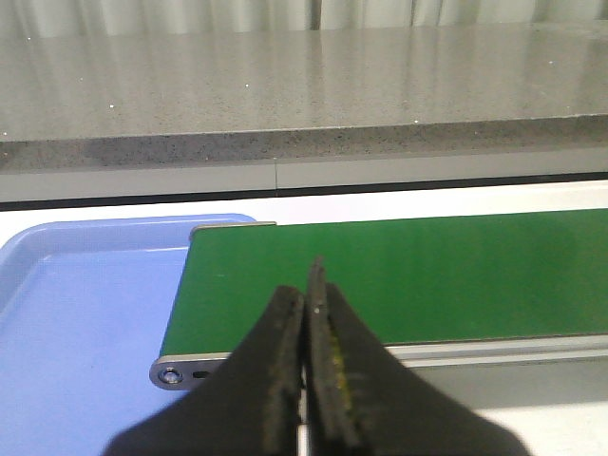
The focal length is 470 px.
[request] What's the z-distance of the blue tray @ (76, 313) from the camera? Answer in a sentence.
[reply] The depth of the blue tray @ (76, 313) is 42.6 centimeters.
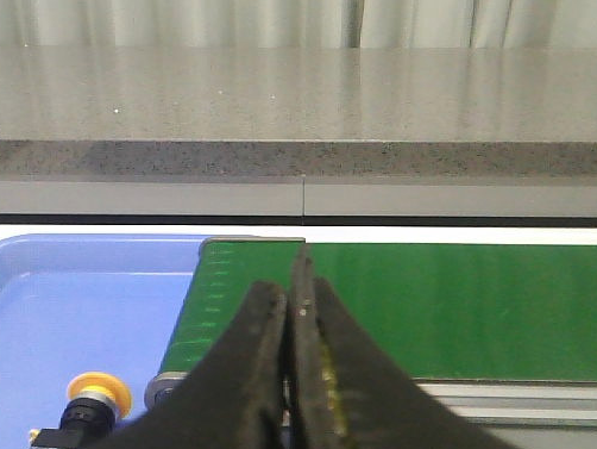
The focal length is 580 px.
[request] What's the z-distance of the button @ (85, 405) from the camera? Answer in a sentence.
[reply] The depth of the button @ (85, 405) is 33.8 centimeters.
